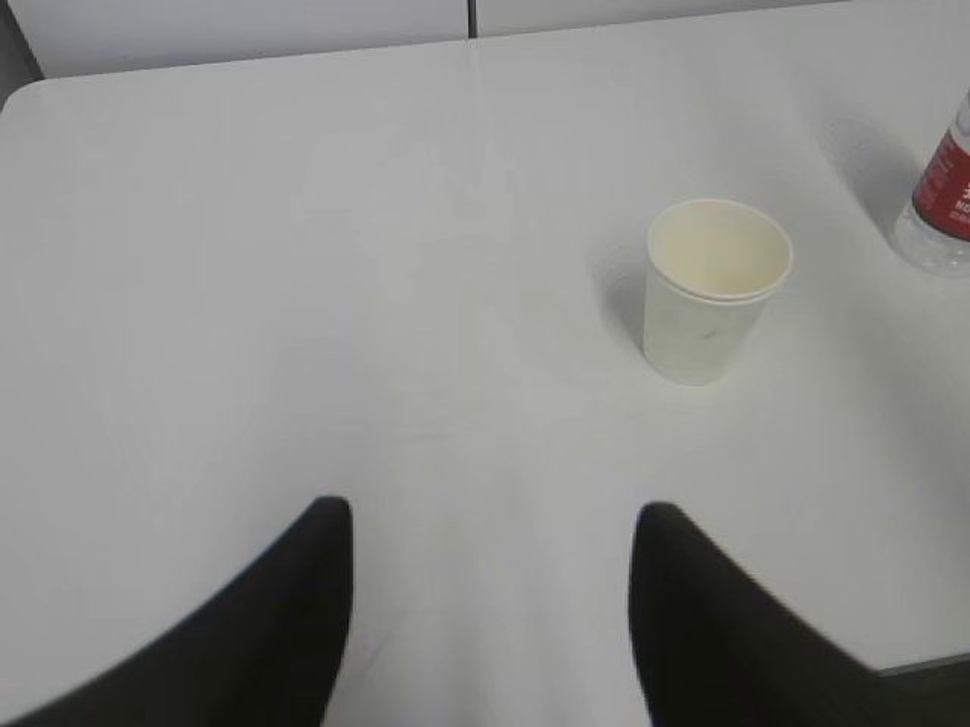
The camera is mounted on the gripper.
- Which of the bottle and the cup is closer to the fingertips of the robot arm?
- The cup.
- How far forward must the end effector still travel before its fingertips come level with the red label?
- 33.7 cm.
- How far across, left or right, is the red label from the jaws?
- Right: 26.0 cm.
